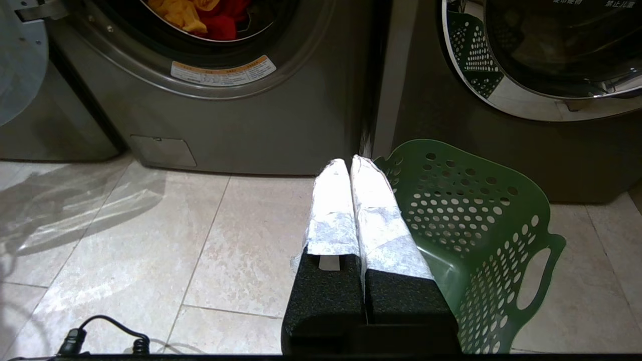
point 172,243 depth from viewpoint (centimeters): 84
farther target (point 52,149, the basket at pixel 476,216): point 52,149
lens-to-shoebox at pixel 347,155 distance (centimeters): No shoebox in view
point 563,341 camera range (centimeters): 67
